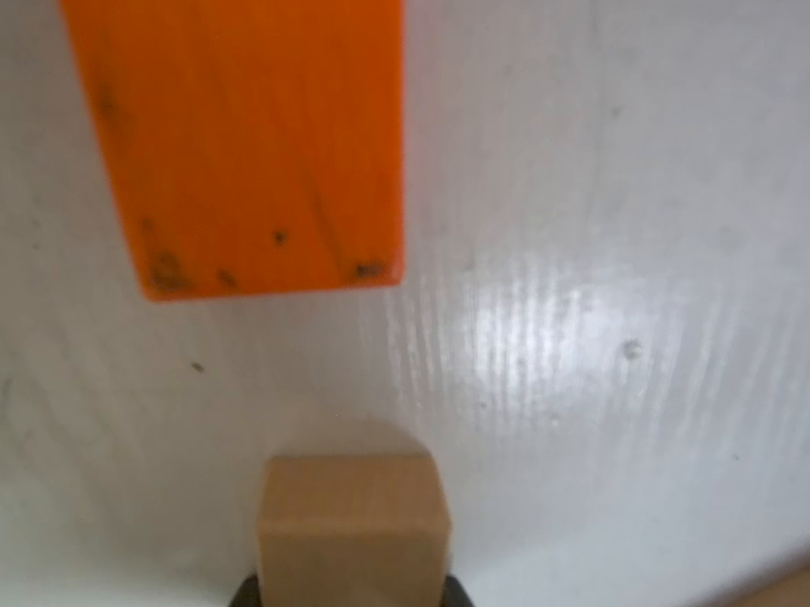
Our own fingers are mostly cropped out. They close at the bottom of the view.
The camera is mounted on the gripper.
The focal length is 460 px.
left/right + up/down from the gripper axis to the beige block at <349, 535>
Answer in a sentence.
Move the gripper 0 mm to the left and 32 mm up.
